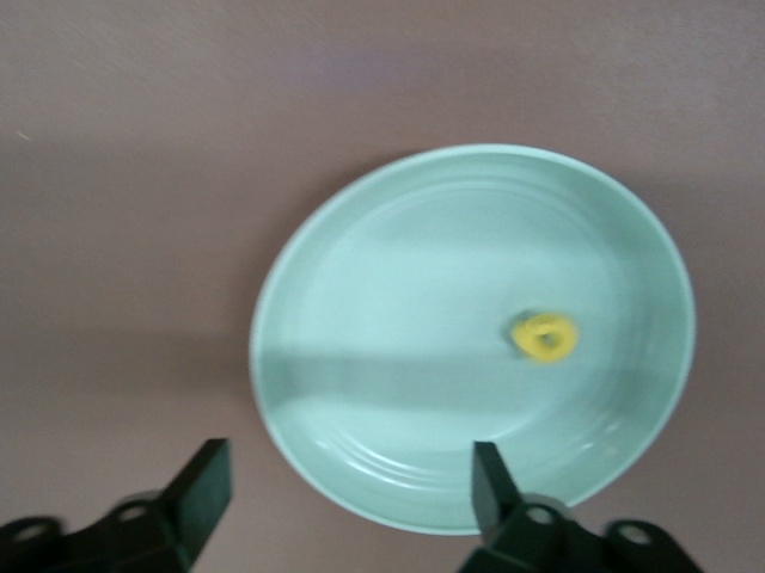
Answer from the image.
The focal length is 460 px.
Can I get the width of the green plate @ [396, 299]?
About 19.5 centimeters
